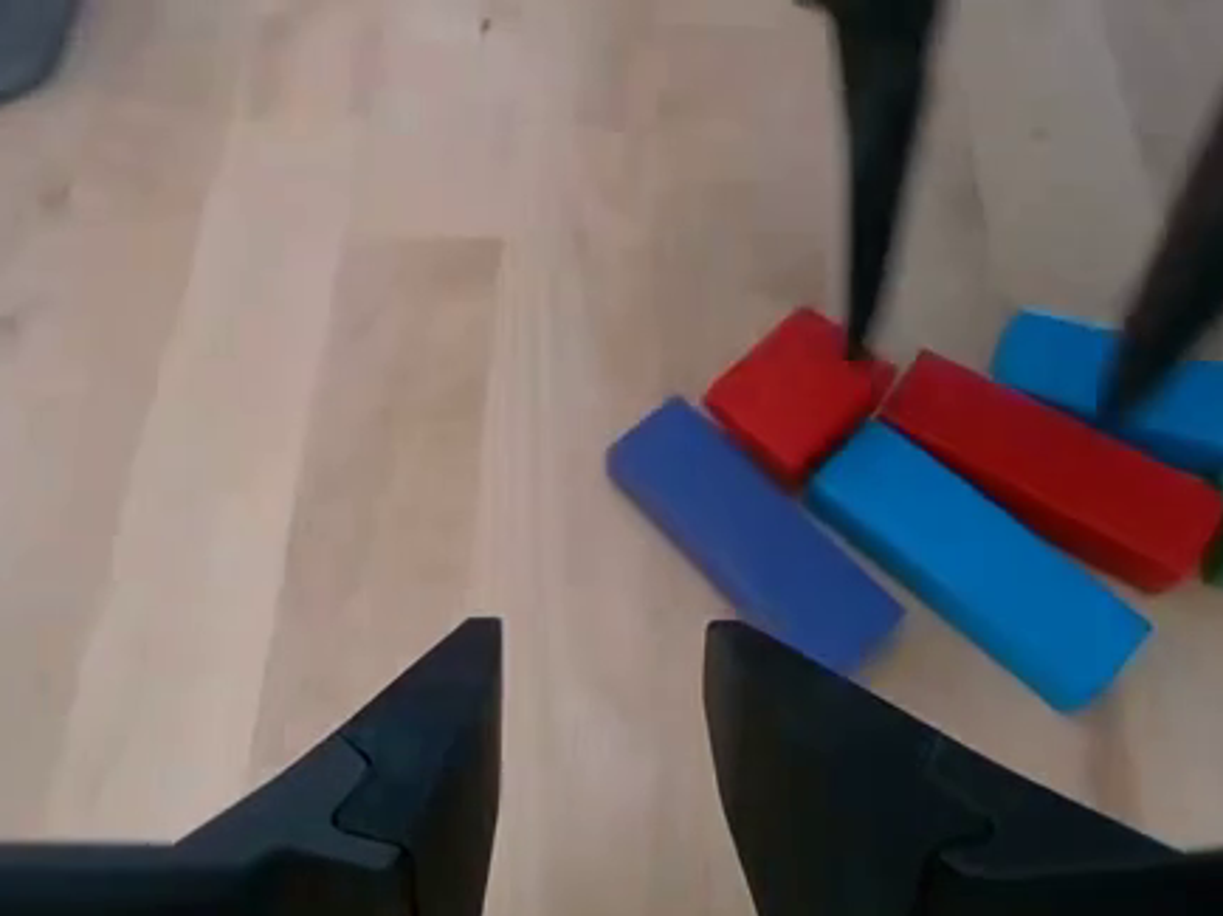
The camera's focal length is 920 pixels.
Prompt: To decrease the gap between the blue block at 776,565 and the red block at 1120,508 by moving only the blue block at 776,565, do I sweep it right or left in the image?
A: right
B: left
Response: A

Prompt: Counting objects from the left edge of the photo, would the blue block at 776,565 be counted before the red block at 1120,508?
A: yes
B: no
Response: A

